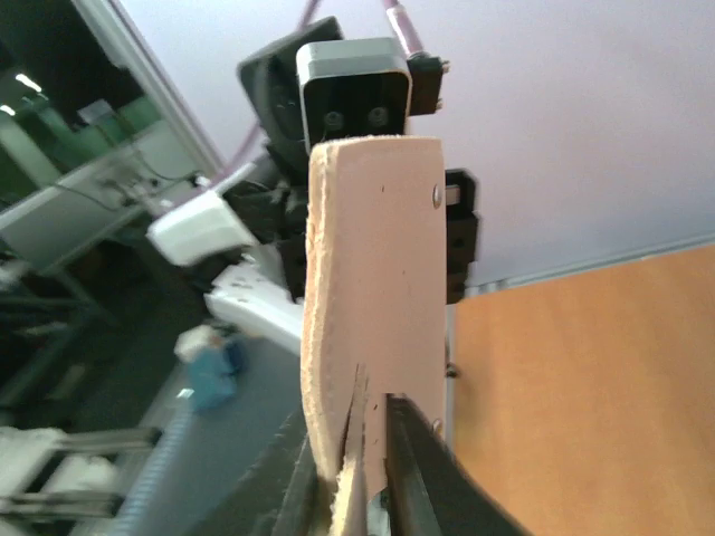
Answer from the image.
(1) Could you check if the point at (489, 286) is closer to the camera than 70 inches? (yes/no)
Solution: yes
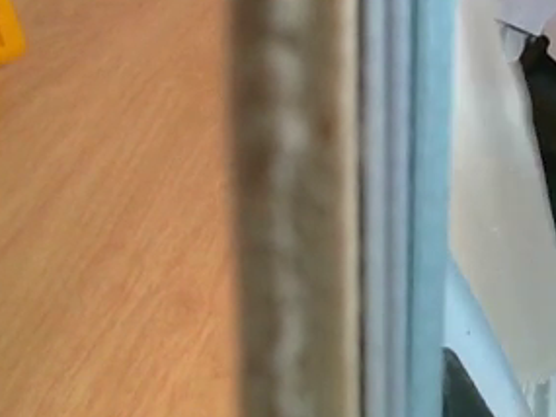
(2) Could you check if the point at (199, 57) is closer to the camera than 10 inches? (yes/no)
Solution: no
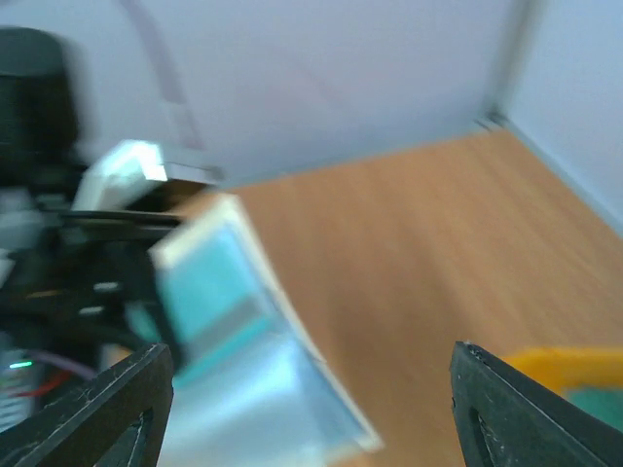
(3) Could you check if the point at (293, 216) is closer to the camera than 60 inches? (yes/no)
Solution: yes
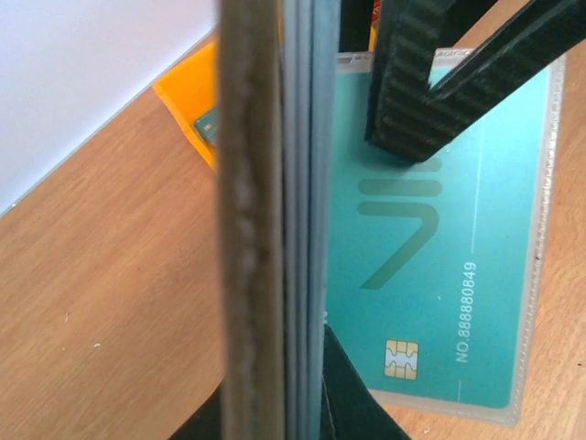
(4) Could you check if the point at (376, 198) is closer to the camera than 9 inches? (yes/no)
Solution: yes
